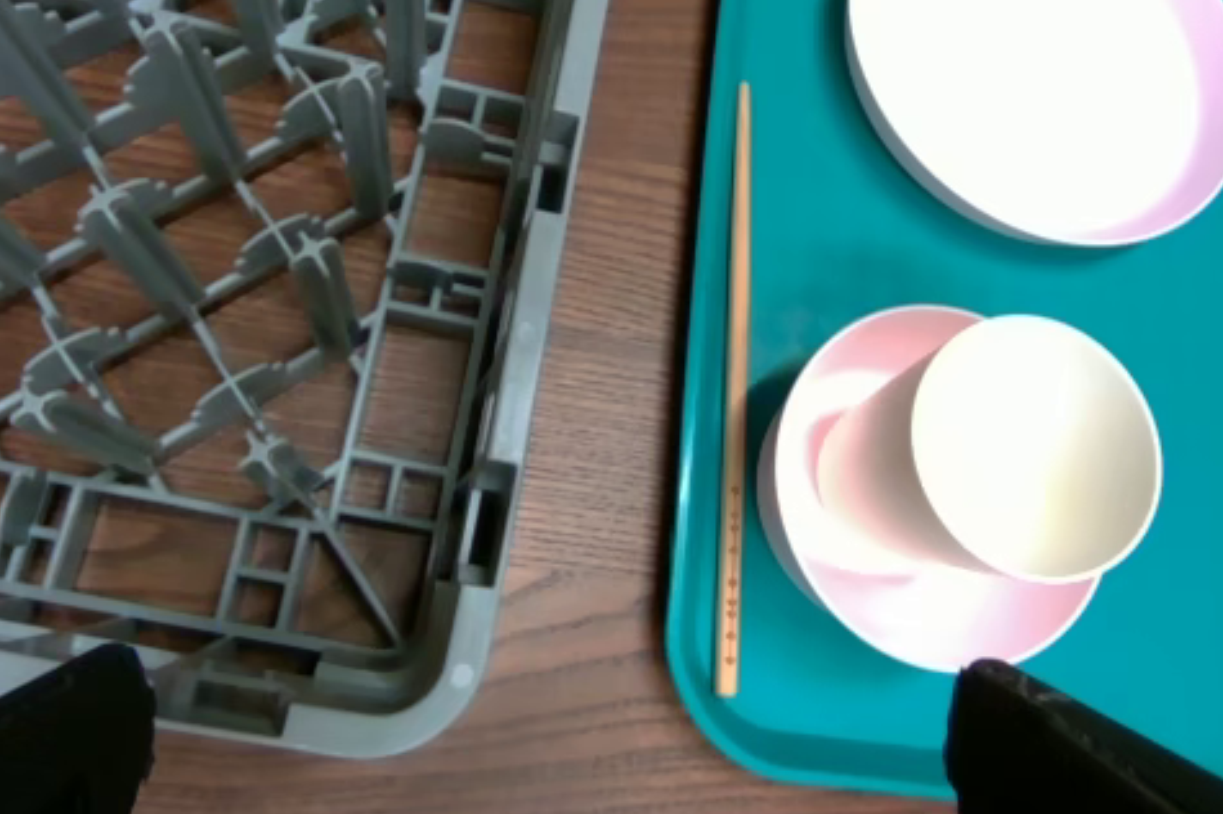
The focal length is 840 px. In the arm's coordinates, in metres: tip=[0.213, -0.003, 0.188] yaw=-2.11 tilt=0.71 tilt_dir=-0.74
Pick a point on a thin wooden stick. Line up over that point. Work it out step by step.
Thin wooden stick: pixel (732, 552)
Going straight down, the gripper lands at: (477, 644)
Gap right in the picture: about 0.098 m
Gap up in the picture: about 0.026 m
Picture right, in the arm's axes = (cos(yaw), sin(yaw)) = (cos(-2.11), sin(-2.11)) = (-0.513, -0.858)
Picture up, in the arm's axes = (-sin(yaw), cos(yaw)) = (0.858, -0.513)
Move = gap right * picture right + gap up * picture up = 0.098 * (-0.513, -0.858) + 0.026 * (0.858, -0.513) = (-0.028, -0.097) m
Goal = tip + move = (0.213, -0.003) + (-0.028, -0.097) = (0.185, -0.100) m
Distance to move = sqrt((-0.028)^2 + (-0.097)^2) = 0.101 m
Already lined up (within 0.02 m)? 0.101 >= 0.02, so no
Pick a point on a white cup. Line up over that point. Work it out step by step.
White cup: pixel (989, 472)
Going straight down, the gripper lands at: (477, 644)
Gap right in the picture: about 0.141 m
Gap up in the picture: about 0.045 m
Picture right, in the arm's axes = (cos(yaw), sin(yaw)) = (cos(-2.11), sin(-2.11)) = (-0.513, -0.858)
Picture up, in the arm's axes = (-sin(yaw), cos(yaw)) = (0.858, -0.513)
Move = gap right * picture right + gap up * picture up = 0.141 * (-0.513, -0.858) + 0.045 * (0.858, -0.513) = (-0.034, -0.144) m
Goal = tip + move = (0.213, -0.003) + (-0.034, -0.144) = (0.179, -0.147) m
Distance to move = sqrt((-0.034)^2 + (-0.144)^2) = 0.148 m
Already lined up (within 0.02 m)? 0.148 >= 0.02, so no
